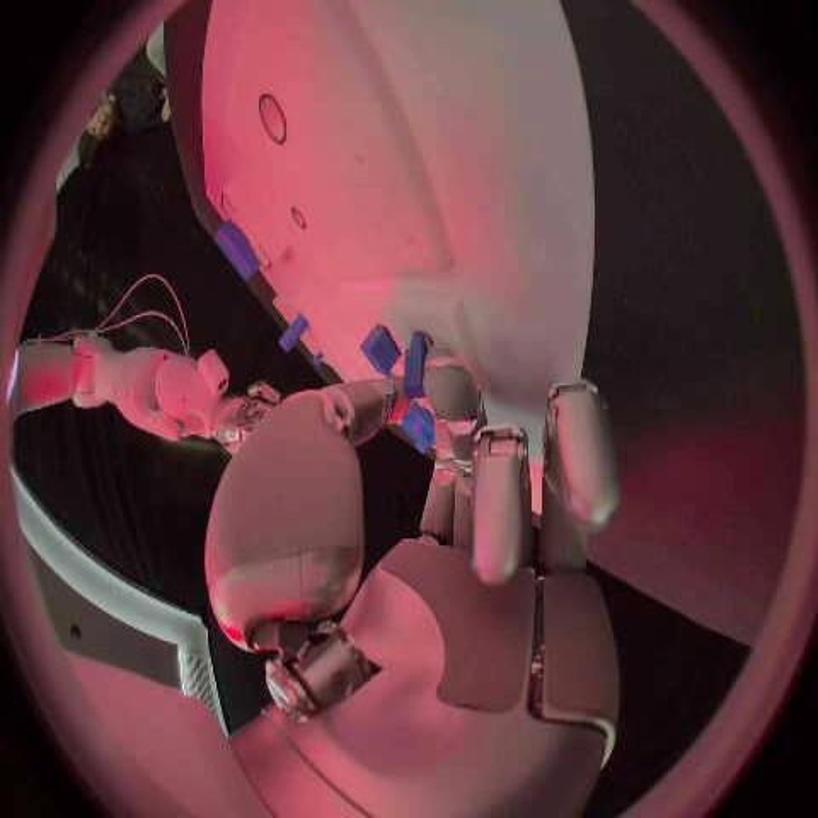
Jaw opening for the small blue block at (379,348)?
A. 18 millimeters
B. 29 millimeters
A.

